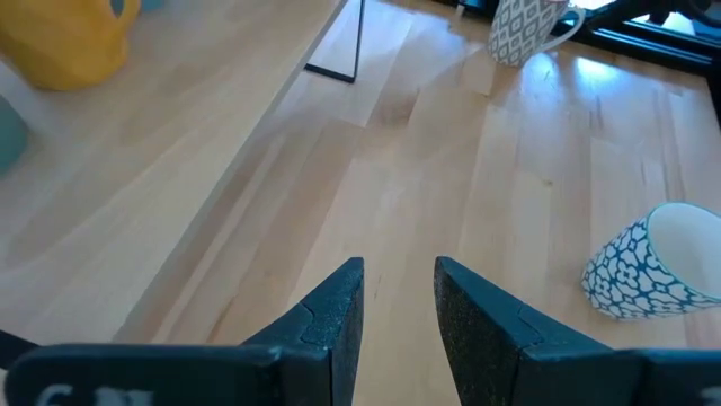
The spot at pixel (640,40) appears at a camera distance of 0.586 m.
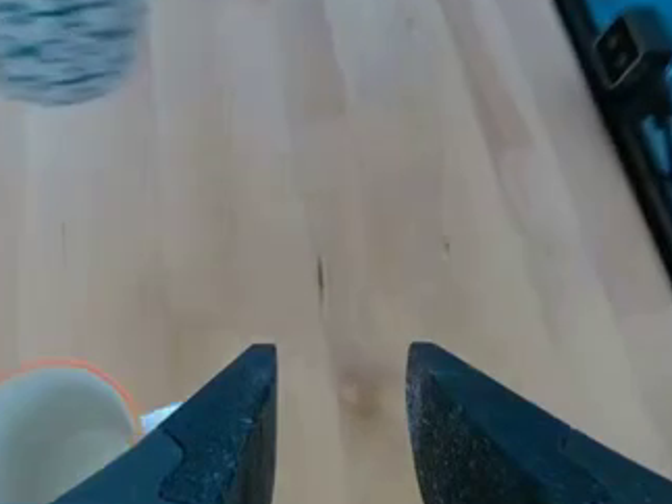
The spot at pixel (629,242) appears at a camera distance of 0.484 m.
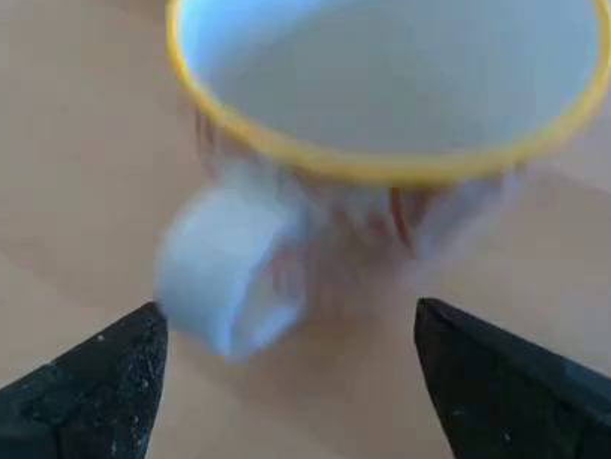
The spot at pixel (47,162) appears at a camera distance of 0.205 m.
